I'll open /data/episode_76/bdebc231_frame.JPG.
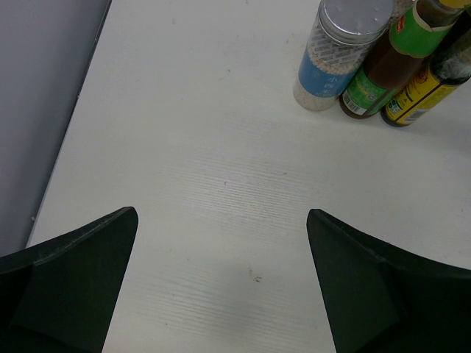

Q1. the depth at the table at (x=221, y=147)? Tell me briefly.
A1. That's 35.9 centimetres.

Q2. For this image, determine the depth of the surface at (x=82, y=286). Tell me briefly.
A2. 9.7 centimetres or so.

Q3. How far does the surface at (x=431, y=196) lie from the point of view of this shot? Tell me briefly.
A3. It's 33.7 centimetres away.

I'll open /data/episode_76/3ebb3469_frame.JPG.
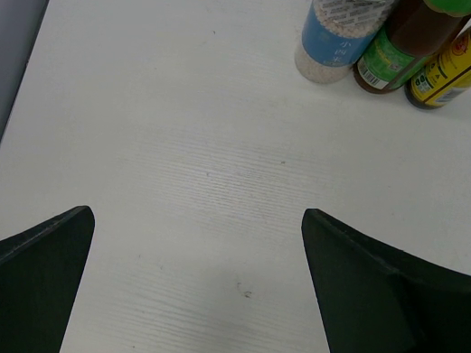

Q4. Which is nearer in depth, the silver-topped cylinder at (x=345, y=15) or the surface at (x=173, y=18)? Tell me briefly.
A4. Going with the silver-topped cylinder at (x=345, y=15).

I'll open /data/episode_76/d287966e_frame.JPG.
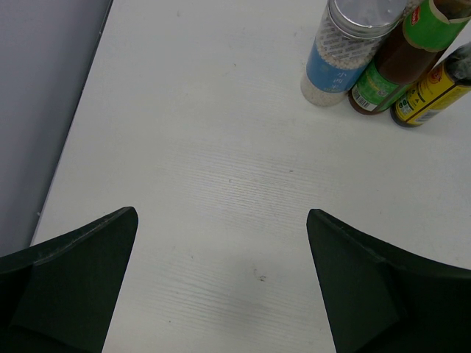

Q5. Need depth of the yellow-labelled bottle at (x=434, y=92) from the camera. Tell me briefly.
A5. About 27.1 centimetres from the camera.

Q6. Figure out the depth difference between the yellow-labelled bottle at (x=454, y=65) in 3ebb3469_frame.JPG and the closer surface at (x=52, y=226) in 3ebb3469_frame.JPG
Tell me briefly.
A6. About 17.5 centimetres further away.

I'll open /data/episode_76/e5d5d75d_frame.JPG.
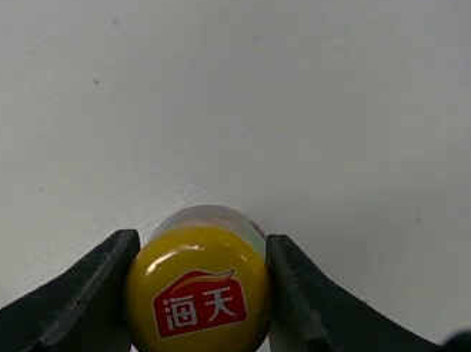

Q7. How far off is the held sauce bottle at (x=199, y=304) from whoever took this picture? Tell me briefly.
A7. I'd say 11.8 centimetres.

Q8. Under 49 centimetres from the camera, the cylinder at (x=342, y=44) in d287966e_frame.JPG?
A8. Yes

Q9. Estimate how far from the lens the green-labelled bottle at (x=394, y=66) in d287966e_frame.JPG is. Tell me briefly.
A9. The depth is 25.6 centimetres.

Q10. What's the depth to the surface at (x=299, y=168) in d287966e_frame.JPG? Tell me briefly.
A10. Roughly 34.2 centimetres.

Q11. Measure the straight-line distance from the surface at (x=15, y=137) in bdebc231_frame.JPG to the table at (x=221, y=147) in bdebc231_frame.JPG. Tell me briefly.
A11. Approximately 26.5 centimetres.

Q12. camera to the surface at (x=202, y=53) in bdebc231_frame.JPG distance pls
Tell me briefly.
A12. Close to 38.6 centimetres.

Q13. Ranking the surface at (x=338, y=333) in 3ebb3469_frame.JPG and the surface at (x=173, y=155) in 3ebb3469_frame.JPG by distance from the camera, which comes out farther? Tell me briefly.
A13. I think the surface at (x=173, y=155) in 3ebb3469_frame.JPG.

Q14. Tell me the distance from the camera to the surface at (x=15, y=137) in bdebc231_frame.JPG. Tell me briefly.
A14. 36.4 centimetres from the camera.

